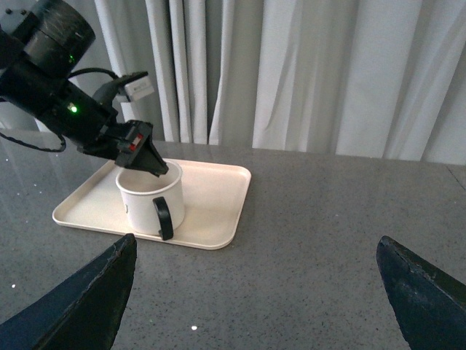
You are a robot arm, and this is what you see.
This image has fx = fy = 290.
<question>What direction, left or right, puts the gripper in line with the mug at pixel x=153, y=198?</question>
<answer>Left</answer>
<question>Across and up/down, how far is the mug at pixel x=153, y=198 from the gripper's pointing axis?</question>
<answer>Left 11.8 centimetres and down 15.2 centimetres</answer>
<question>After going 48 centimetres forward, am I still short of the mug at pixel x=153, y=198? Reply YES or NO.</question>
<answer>NO</answer>
